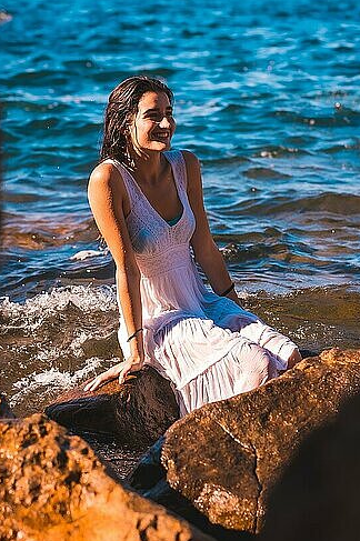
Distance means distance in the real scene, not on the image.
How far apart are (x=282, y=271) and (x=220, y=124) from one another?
6679 millimetres

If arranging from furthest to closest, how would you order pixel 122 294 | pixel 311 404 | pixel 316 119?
pixel 316 119
pixel 122 294
pixel 311 404

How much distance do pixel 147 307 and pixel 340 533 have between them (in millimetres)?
2273

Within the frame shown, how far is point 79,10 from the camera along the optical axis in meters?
32.0

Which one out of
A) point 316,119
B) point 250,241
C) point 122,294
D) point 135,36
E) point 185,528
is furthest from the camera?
point 135,36

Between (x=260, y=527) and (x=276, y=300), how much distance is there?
388 centimetres

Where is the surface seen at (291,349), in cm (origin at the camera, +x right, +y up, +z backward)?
(46, -32, -436)

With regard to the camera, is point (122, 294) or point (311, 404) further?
point (122, 294)

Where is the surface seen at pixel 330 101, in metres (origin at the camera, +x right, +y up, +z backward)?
(2.23, 2.50, -15.68)

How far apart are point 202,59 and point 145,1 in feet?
51.7

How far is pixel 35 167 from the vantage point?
38.1 ft

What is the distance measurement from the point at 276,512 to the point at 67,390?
2551 mm

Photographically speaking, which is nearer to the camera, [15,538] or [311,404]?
[15,538]

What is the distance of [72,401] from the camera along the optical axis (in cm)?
450

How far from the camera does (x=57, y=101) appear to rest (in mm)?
15658

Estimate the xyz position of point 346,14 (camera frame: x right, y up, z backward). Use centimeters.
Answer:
(471, 725, -3003)

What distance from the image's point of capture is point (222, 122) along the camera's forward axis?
1401cm

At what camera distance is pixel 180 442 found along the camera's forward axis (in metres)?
3.14

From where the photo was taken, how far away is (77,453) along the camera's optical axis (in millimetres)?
2735

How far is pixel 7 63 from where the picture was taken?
19.7 meters

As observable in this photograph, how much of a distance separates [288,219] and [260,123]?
5.30 metres

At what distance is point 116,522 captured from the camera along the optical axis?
2.57m

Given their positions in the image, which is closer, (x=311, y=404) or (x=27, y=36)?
(x=311, y=404)
